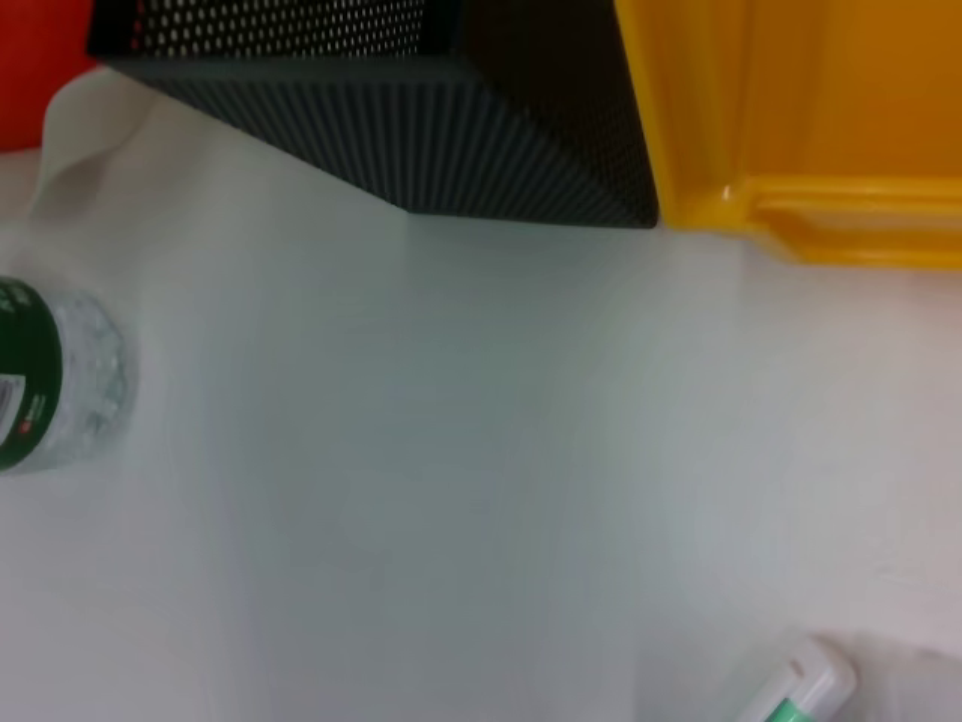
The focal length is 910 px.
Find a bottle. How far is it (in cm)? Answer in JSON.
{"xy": [45, 378], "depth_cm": 25.4}
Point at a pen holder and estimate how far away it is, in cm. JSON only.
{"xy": [453, 121], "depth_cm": 15.1}
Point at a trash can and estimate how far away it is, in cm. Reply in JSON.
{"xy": [797, 121], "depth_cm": 20.2}
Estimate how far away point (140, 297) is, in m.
0.286
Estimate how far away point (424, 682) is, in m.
0.234
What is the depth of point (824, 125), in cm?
20.2
